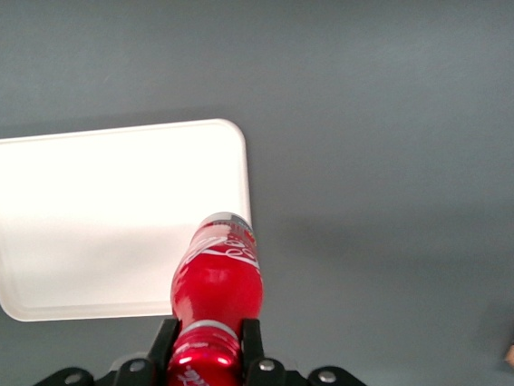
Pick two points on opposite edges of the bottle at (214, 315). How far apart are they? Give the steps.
Real span: about 4.0 cm
Opposite edges: (173, 314), (258, 317)
Span in the image = sqrt((258 - 173)^2 + (317 - 314)^2) = 85 px
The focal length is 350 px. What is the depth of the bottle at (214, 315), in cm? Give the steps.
Distance = focal length * real span / span in the image = 350 * 4.0 / 85 = 16.5 cm
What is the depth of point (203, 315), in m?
0.15
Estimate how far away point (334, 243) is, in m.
0.49
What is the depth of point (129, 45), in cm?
43.8
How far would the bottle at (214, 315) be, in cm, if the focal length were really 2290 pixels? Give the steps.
Distance = focal length * real span / span in the image = 2290 * 4.0 / 85 = 107.8 cm
